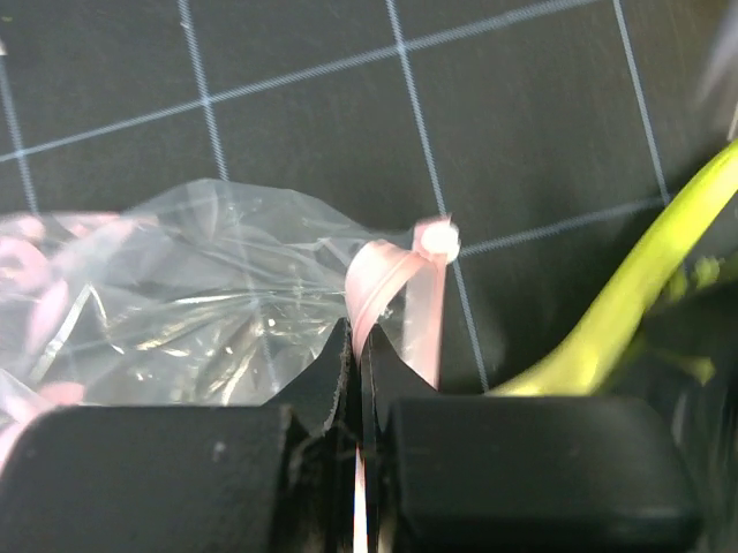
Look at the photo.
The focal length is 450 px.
Which of point (x=174, y=471) and point (x=383, y=198) is at the greater distance from the camera?
Point (x=383, y=198).
Checking: how far is point (x=593, y=148) from my camera right now?
About 22.3 centimeters.
Not the pixel distance, the real one: how far is point (x=647, y=213) from point (x=593, y=148)?
About 4.2 centimeters.
what is distance between point (x=383, y=198) and point (x=322, y=244)
About 3.9 centimeters.
Using depth, how far is point (x=174, y=471) from point (x=655, y=214)?
About 25.0 centimeters.
the depth at point (x=655, y=214)?
About 22.2 centimeters.
